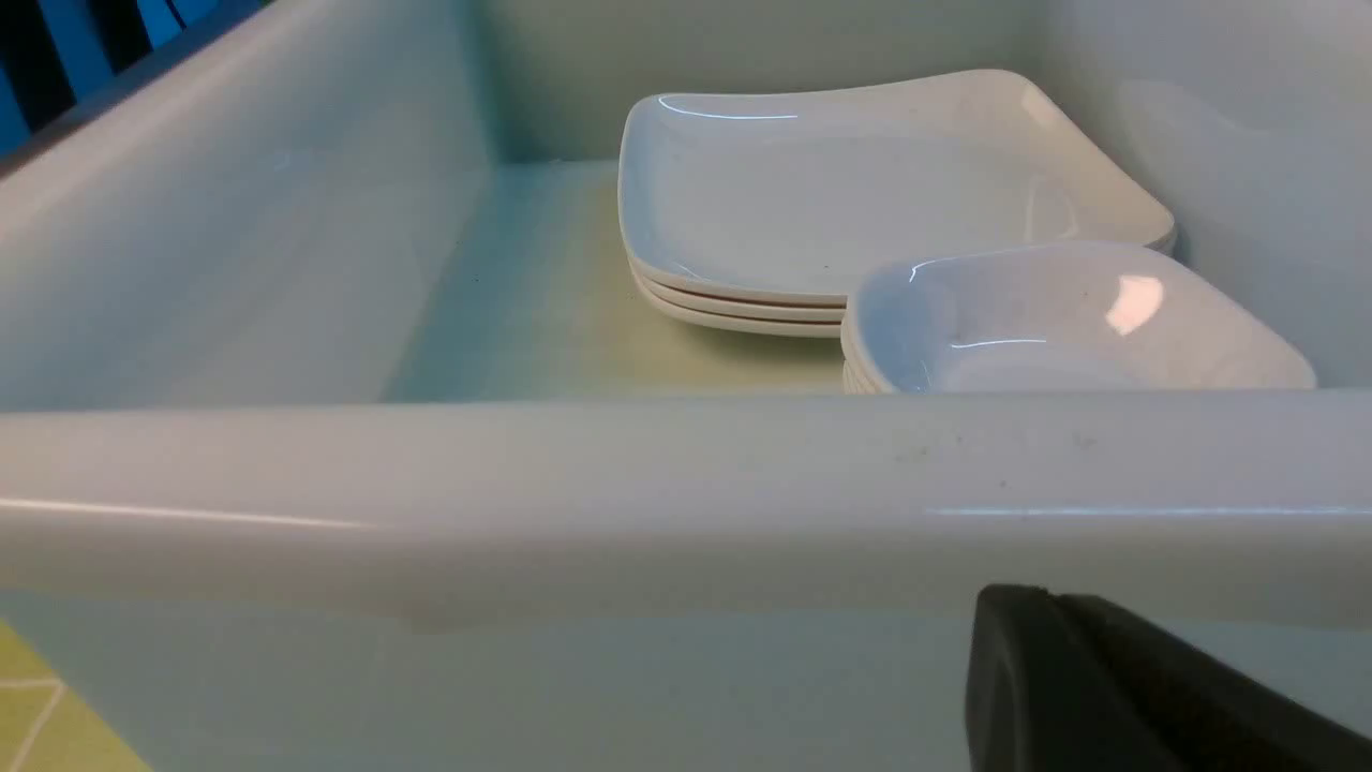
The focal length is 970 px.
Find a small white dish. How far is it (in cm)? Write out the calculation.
Position in the image: (788, 189)
Endpoints: (619, 210), (1121, 171)
Apparent size = sqrt((1121 - 619)^2 + (210 - 171)^2) = 504 px
Real size ≈ 23.5 cm
Depth = focal length * real size / apparent size = 970 * 23.5 / 504 = 45.2 cm
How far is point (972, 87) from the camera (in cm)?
54.6
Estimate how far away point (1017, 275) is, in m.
0.345
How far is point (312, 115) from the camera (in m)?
0.359
